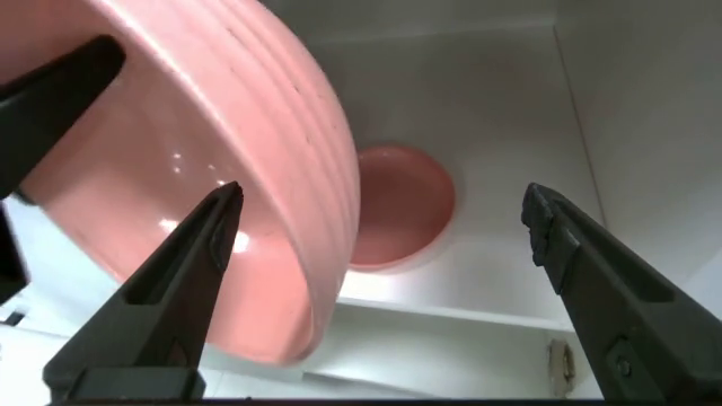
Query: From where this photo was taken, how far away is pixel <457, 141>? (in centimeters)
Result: Depth: 41.2 centimeters.
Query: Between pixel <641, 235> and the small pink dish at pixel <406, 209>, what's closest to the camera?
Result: Pixel <641, 235> is closest.
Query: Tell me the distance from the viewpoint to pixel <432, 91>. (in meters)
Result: It's roughly 0.476 meters from the lens.
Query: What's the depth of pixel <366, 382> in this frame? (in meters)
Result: About 0.541 meters.
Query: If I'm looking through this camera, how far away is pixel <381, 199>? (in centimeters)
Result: Depth: 37.1 centimeters.
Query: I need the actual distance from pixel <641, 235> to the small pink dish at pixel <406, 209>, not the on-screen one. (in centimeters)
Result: Best guess: 18.3 centimeters.
